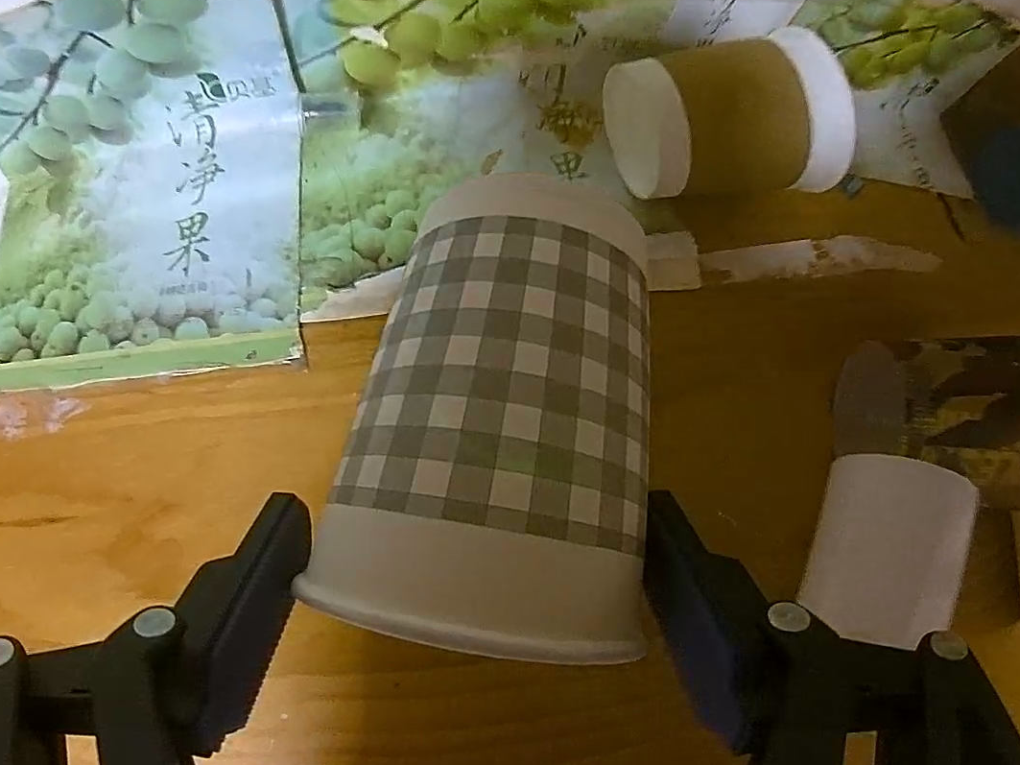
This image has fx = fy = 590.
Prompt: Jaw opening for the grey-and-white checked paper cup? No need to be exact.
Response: 5cm

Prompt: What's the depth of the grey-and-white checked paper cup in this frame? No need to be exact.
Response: 8cm

